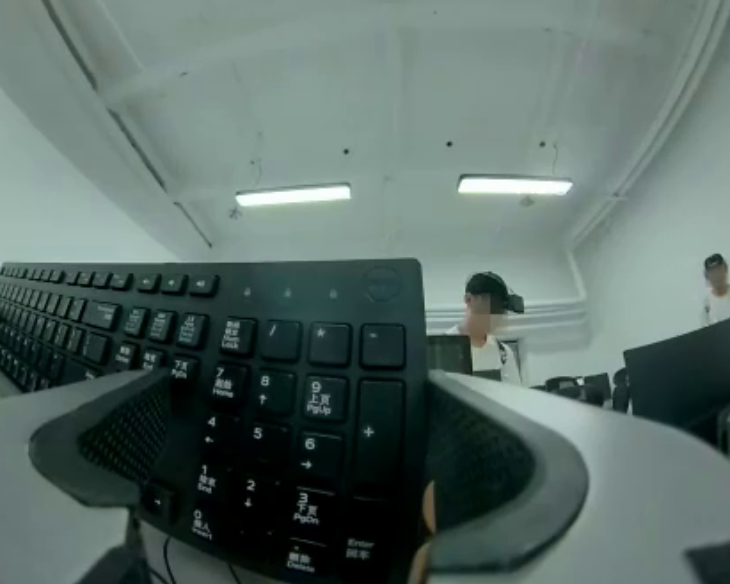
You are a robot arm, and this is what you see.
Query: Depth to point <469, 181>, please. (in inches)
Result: 91.4 in.
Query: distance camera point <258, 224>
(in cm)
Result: 365.7 cm.
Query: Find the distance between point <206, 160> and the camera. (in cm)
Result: 255.6 cm.
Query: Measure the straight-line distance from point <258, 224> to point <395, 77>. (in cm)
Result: 272.3 cm.
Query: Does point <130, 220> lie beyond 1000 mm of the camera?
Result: Yes.
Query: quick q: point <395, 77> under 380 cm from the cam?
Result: Yes.
